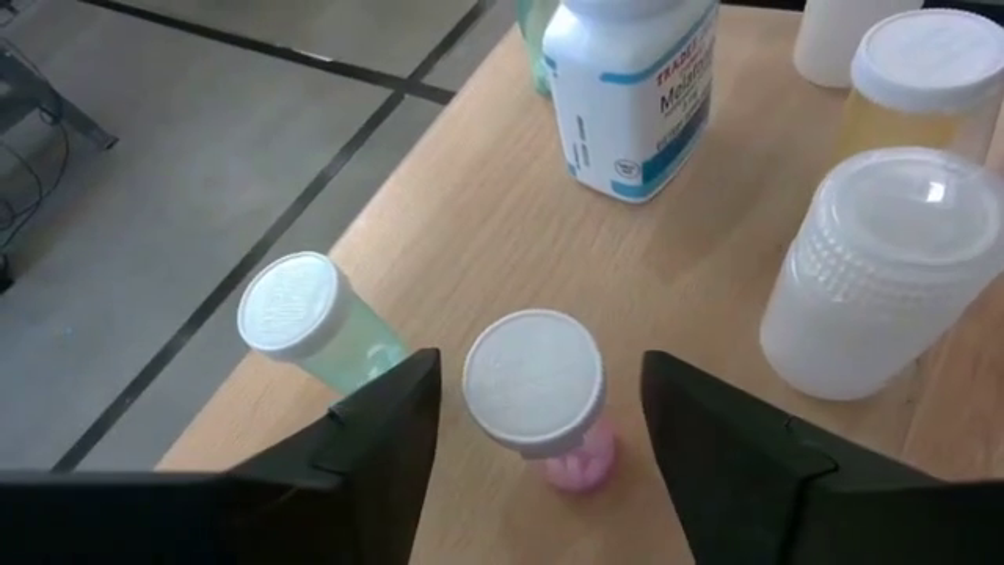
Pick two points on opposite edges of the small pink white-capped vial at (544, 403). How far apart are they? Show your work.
True span ≈ 2.4 cm
Edge pixels: (472, 416), (605, 392)
Span in pixels = √((605 - 472)² + (416 - 392)²) = 135 px
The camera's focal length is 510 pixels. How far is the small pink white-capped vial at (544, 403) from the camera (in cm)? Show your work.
Depth = focal length × true span / span in pixels = 510 × 2.4 / 135 = 9.1 cm
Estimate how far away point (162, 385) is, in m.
1.515
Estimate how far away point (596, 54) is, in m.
0.139
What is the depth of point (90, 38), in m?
2.921
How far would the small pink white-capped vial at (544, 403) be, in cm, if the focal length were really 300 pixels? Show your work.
Depth = focal length × true span / span in pixels = 300 × 2.4 / 135 = 5.3 cm
